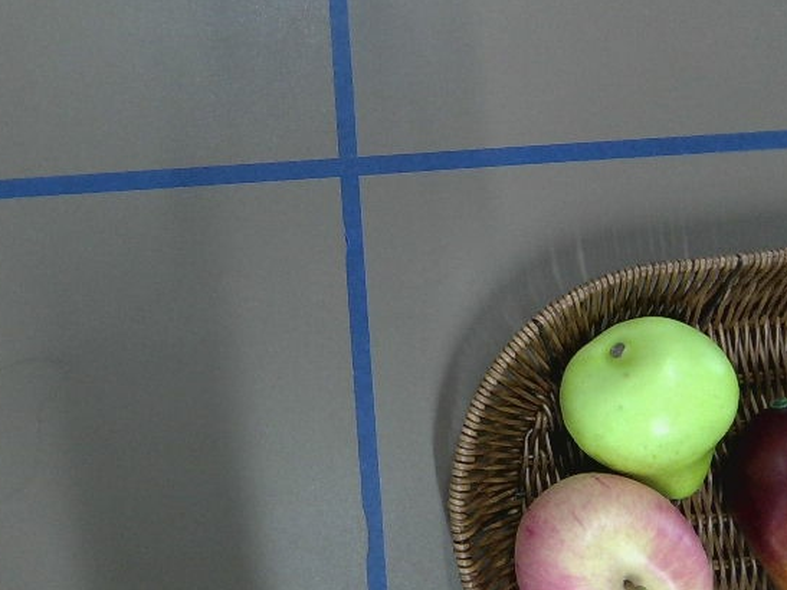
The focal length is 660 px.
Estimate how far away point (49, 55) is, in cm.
34.9
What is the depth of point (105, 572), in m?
0.343
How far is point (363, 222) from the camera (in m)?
0.353
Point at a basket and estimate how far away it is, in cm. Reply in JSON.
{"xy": [484, 488], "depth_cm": 32.4}
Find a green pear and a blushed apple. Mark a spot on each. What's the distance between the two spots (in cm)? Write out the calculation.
Green pear: at (649, 402), depth ≈ 28.7 cm
Blushed apple: at (613, 551), depth ≈ 27.4 cm
Difference in the image plane ≈ 6.3 cm
Depth difference = 28.7 - 27.4 = 1.3 cm
Distance = sqrt(difference in the image plane^2 + depth difference^2) = sqrt(6.3^2 + 1.3^2) = 6.4 cm
